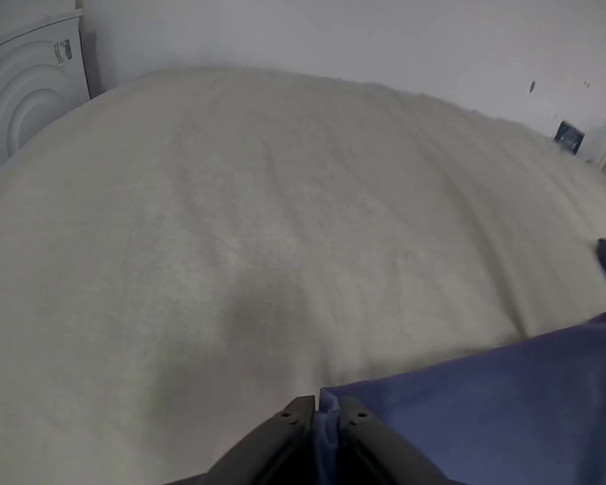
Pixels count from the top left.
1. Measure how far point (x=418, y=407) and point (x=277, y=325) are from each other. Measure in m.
0.093
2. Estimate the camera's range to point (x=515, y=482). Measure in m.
0.076
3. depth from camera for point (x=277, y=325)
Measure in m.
0.155
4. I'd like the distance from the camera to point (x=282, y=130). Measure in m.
0.343
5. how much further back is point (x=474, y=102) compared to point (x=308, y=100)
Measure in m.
0.297
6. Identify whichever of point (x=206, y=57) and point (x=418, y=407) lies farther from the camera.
point (x=206, y=57)
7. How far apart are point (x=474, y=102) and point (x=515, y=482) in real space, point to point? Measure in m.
1.058
